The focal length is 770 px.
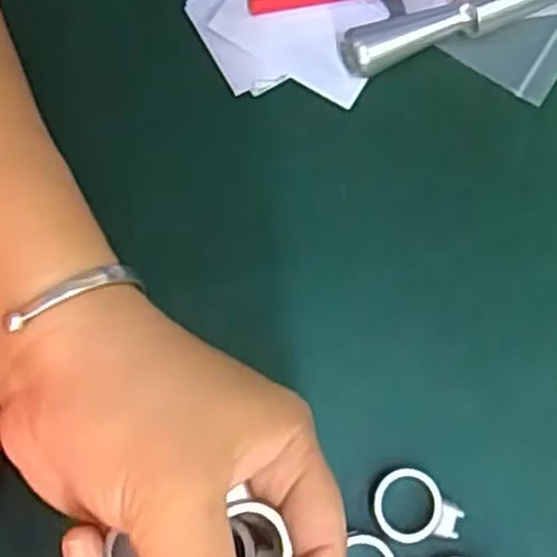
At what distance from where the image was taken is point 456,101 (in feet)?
1.119

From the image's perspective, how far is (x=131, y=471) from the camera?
0.670ft

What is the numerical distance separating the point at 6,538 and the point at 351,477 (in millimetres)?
126

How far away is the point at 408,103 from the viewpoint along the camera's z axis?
1.118 feet

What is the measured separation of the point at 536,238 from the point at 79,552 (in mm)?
216

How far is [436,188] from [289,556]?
172 millimetres

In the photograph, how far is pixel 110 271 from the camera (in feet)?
0.762

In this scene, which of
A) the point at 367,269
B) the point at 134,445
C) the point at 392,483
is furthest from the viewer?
the point at 367,269

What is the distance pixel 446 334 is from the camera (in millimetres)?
314

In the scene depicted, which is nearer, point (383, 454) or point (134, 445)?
point (134, 445)

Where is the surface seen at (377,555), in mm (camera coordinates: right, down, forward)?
(36, 100, 286)

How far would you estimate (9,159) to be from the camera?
240 millimetres

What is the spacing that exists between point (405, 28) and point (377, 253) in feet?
0.336

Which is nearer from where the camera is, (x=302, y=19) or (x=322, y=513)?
(x=322, y=513)

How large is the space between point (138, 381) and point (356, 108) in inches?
7.10

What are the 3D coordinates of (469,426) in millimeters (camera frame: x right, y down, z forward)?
(76, 58, 303)

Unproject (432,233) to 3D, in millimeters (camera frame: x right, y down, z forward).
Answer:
(66, -19, 325)

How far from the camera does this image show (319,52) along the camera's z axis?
0.341 m

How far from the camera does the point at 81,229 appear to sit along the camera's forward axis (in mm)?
238

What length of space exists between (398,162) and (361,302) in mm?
67

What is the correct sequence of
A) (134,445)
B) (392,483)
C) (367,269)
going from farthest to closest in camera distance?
(367,269) → (392,483) → (134,445)

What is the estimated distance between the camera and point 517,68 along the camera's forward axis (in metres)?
0.344

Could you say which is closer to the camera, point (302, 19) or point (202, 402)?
point (202, 402)
